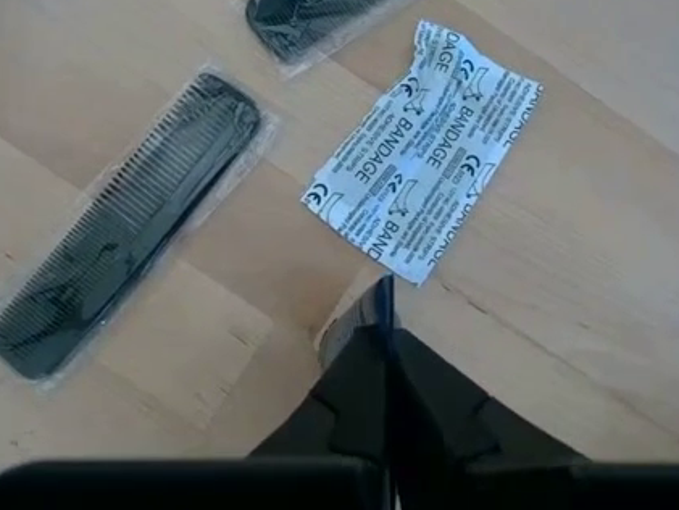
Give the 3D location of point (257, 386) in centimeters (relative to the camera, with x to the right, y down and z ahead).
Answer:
(-3.0, 4.7, 18.8)

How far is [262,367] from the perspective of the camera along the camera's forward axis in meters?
0.189

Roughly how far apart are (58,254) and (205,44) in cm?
9.4

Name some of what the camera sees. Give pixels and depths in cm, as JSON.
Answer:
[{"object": "white bandage sachet", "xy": [424, 144], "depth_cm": 19.8}]

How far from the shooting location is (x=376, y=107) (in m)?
0.198

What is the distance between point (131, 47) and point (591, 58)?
17.5 cm

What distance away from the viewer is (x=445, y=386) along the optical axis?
78 millimetres

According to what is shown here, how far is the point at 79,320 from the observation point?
186 millimetres

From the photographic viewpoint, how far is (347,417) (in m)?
0.068

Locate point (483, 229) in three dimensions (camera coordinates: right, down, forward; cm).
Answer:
(5.4, -0.9, 19.7)

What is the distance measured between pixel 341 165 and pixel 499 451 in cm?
14.7

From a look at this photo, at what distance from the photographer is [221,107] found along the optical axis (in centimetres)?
19.4

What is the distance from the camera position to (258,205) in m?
0.193

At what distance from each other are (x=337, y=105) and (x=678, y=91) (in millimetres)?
135

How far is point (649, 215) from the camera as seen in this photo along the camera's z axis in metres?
0.202
